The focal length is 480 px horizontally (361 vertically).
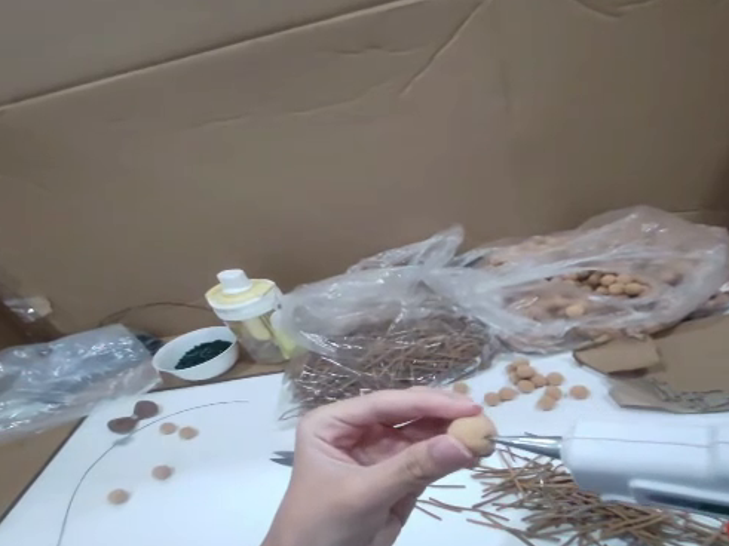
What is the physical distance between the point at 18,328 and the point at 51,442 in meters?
0.304

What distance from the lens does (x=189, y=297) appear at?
767 mm

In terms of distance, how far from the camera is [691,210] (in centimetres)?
69.2

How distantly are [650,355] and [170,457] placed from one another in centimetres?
53.0

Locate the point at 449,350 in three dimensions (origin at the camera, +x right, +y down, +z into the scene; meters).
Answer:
(0.093, 0.112, 0.509)

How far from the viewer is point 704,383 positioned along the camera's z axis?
1.343 feet

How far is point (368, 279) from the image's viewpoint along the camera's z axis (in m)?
0.521

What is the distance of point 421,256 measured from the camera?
624 millimetres

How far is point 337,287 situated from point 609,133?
0.440 m

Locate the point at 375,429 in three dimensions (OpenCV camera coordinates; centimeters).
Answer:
(0.5, 9.2, 20.0)

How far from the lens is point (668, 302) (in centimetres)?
46.4

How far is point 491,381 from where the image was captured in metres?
0.497

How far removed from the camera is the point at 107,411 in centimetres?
63.5

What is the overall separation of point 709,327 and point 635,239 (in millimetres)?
161

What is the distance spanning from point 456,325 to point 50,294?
0.633m

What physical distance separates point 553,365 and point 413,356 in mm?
153

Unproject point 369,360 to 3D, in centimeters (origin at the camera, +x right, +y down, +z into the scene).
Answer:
(0.5, 13.1, 52.0)

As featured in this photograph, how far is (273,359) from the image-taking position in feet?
2.174
